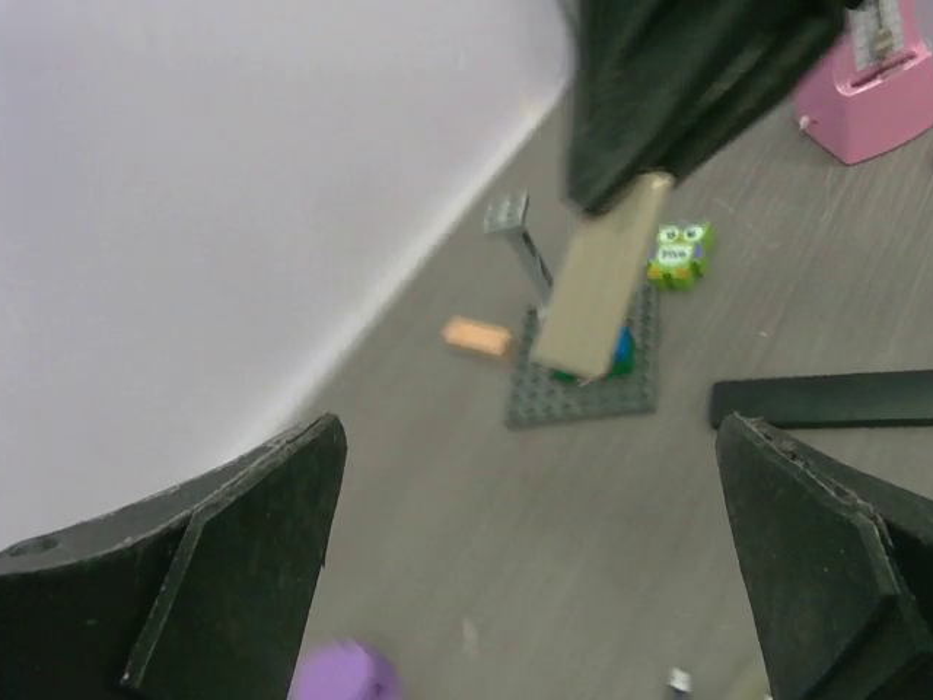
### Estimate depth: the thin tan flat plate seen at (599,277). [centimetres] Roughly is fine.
It's 16cm away.

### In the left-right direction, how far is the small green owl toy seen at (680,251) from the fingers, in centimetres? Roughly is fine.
Something like 12cm to the right.

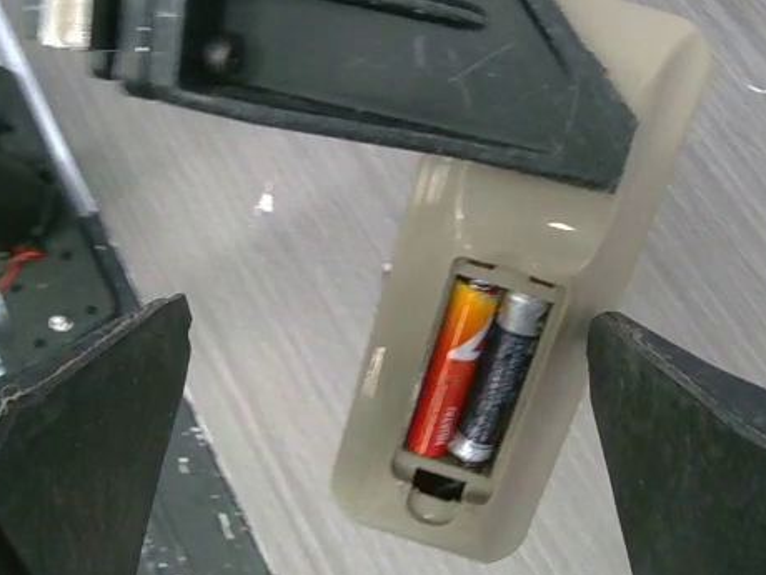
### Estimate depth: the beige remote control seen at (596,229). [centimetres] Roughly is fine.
It's 14cm away.

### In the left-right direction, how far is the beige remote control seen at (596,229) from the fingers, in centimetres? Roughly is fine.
Something like 4cm to the right.

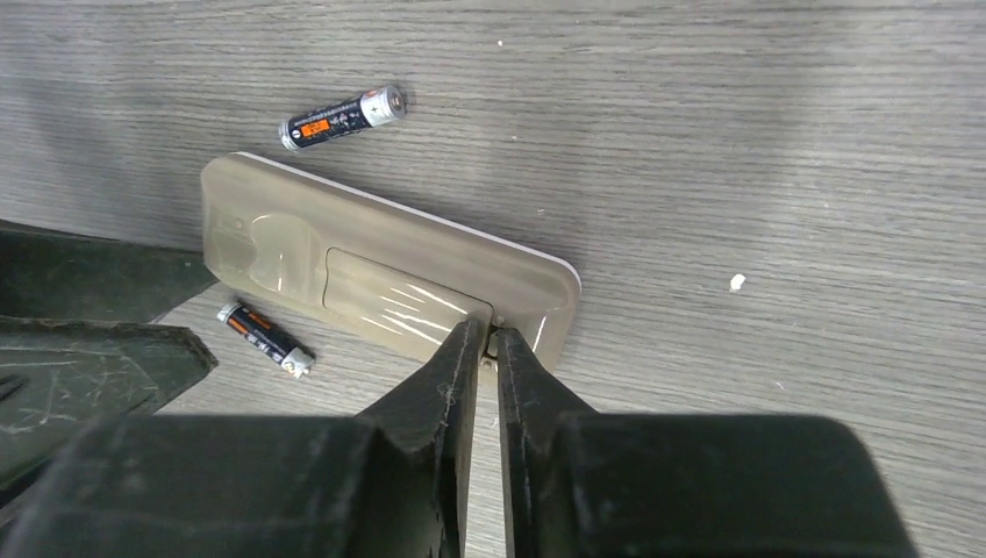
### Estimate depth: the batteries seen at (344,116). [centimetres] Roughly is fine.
It's 15cm away.

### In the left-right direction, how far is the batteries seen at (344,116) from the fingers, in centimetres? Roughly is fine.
Something like 4cm to the left.

